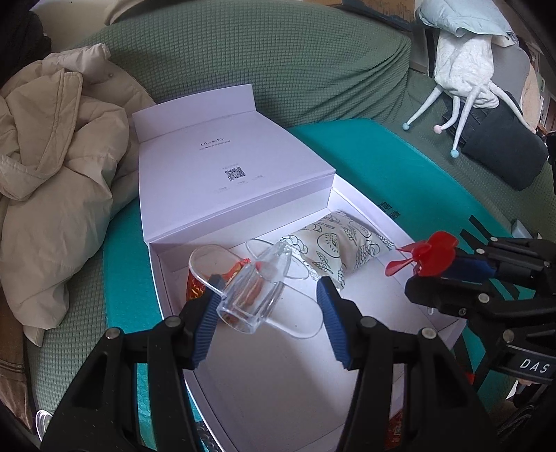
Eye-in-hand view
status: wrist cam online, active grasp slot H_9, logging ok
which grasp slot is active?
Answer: H_9
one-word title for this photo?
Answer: Unboxing
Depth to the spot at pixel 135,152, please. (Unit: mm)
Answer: 273 millimeters.
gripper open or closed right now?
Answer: closed on a clear plastic item
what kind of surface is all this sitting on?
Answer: It's sitting on a green fabric-covered surface, like a sofa or padded seat.
